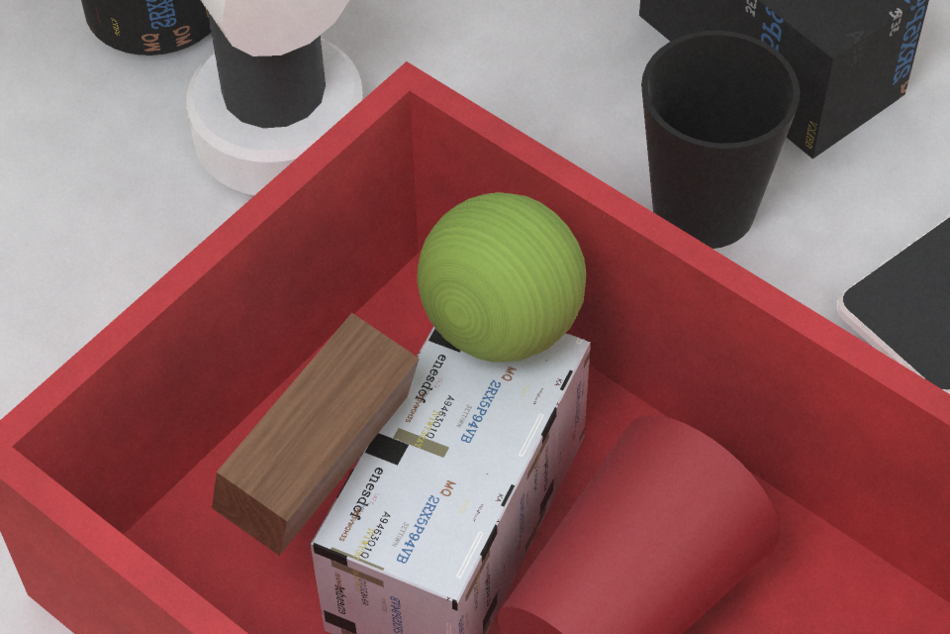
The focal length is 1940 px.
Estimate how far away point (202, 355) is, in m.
0.826
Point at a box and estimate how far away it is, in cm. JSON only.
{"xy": [451, 492], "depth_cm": 77.6}
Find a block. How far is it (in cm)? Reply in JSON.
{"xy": [314, 434], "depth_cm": 74.9}
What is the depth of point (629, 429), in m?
0.814
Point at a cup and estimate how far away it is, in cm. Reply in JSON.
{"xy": [720, 109], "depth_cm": 94.2}
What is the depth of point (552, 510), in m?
0.860
